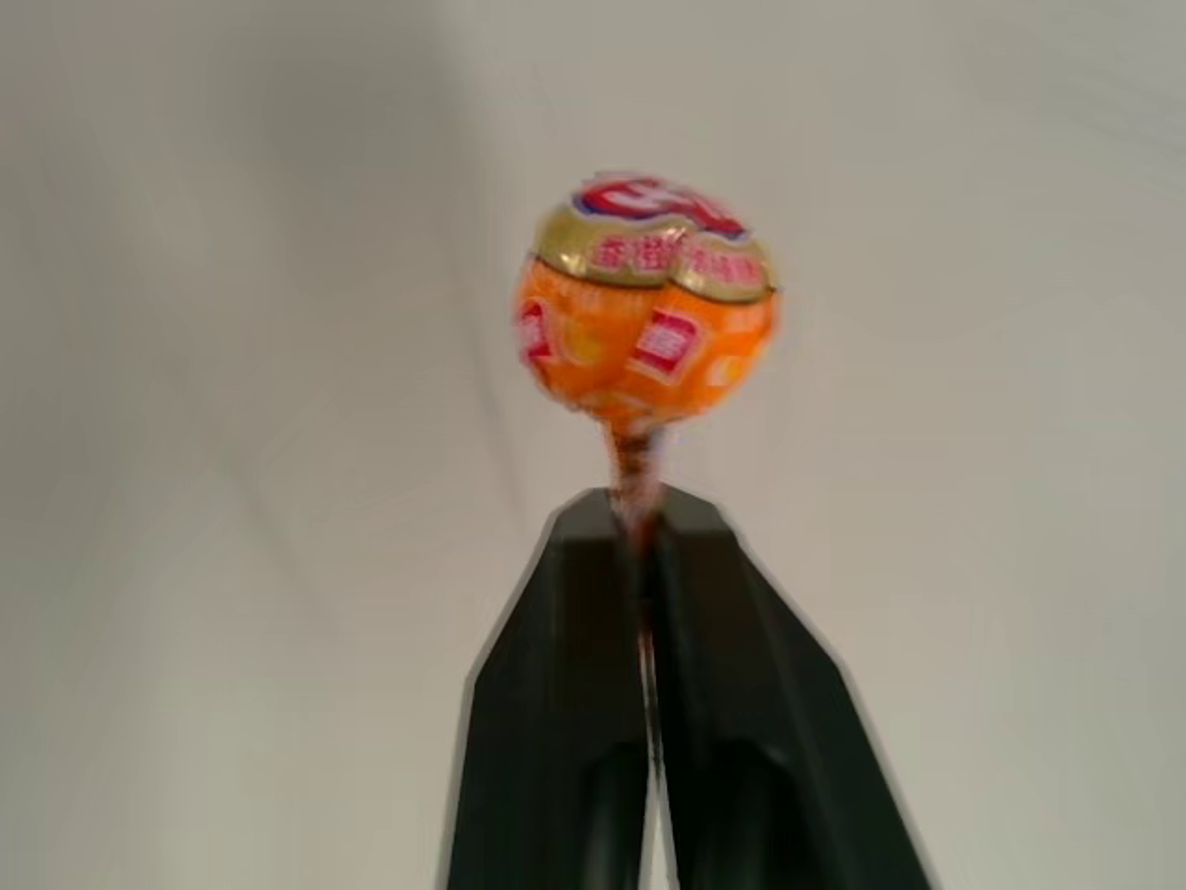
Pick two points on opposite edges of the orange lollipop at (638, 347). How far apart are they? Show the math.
Actual size ≈ 2.6 cm
Edge pixels: (524, 276), (719, 398)
Apparent size = √((719 − 524)² + (398 − 276)²) = 230 px
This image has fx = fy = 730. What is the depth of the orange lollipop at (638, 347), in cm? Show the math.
Depth = focal length × actual size ÷ apparent size = 730 × 2.6 ÷ 230 = 8.3 cm
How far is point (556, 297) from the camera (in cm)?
8.1
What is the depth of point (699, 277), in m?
0.079
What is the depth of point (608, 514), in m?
0.084
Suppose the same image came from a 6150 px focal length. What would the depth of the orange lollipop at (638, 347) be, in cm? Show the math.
Depth = focal length × actual size ÷ apparent size = 6150 × 2.6 ÷ 230 = 69.5 cm
